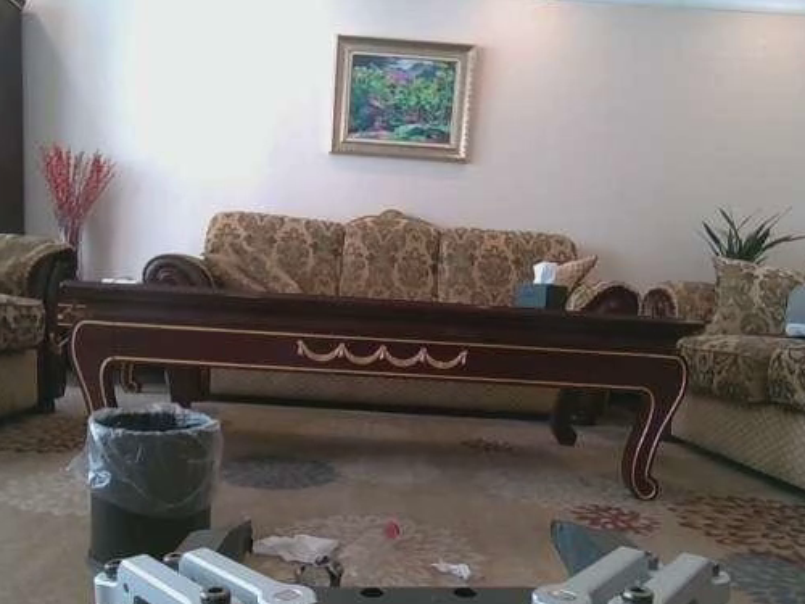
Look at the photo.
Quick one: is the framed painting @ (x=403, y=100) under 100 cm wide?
yes
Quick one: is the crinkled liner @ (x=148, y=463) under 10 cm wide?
no
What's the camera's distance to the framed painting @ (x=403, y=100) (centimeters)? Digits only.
359.5
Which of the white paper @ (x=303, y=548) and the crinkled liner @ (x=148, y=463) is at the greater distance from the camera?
white paper
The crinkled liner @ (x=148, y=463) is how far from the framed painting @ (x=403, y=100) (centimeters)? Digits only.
314.1
